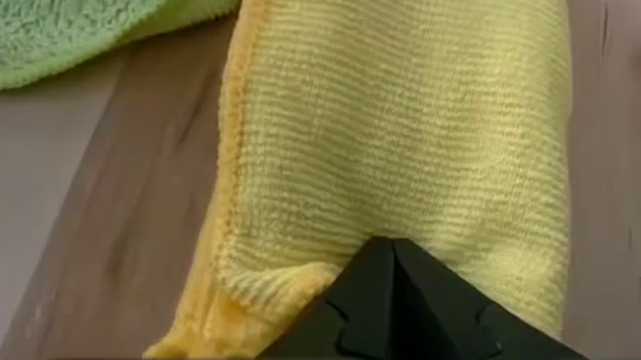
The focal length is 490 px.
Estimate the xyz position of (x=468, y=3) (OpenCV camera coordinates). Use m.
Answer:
(0.033, -0.040, 0.108)

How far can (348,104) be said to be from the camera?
0.10 meters

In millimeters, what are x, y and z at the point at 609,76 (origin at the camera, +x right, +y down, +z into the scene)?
(77, -28, 125)

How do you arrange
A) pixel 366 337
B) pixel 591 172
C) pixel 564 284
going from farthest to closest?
pixel 591 172
pixel 564 284
pixel 366 337

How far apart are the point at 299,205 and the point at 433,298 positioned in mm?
32

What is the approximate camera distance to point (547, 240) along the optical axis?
0.302 ft

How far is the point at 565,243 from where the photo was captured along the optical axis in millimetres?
94

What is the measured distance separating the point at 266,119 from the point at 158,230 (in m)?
0.04

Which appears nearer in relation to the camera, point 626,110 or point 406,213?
point 406,213

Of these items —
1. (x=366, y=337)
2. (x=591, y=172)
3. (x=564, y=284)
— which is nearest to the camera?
(x=366, y=337)

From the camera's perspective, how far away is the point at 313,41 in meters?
0.10

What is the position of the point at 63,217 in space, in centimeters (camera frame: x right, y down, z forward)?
(-6.0, 0.9, 11.8)

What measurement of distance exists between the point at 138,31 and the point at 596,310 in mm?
128

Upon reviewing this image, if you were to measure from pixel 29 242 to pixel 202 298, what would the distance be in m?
0.05

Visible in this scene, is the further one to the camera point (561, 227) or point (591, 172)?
point (591, 172)

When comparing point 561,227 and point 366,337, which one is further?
point 561,227

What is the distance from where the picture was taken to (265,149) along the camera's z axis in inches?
3.64

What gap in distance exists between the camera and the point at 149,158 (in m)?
0.12

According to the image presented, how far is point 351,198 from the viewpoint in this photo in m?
0.10

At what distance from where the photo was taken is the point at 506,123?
0.10 metres

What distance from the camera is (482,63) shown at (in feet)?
0.34

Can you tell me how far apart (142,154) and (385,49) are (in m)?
0.06
